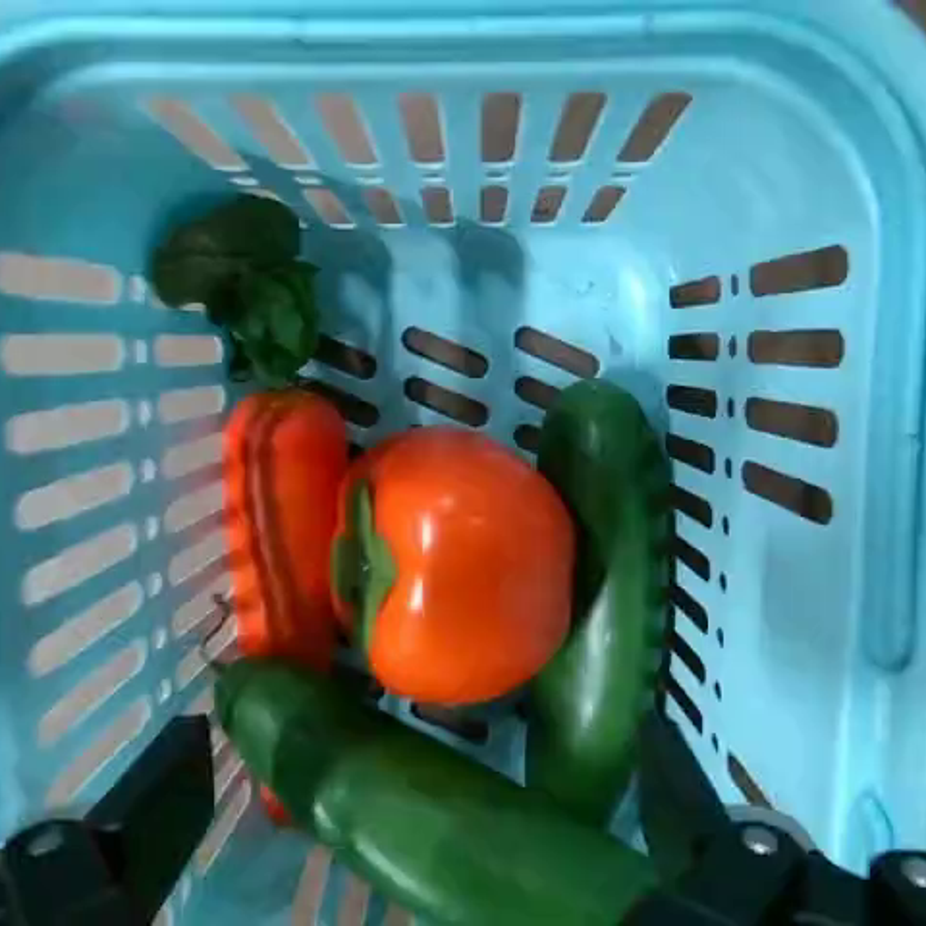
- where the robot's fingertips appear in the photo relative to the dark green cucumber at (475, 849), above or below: above
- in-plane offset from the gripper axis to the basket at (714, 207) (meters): 0.074 to the right, 0.118 up
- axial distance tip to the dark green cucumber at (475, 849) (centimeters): 5.6
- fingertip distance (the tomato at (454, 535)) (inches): 2.5
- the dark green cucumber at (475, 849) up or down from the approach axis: down
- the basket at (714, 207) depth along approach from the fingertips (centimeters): 5.9
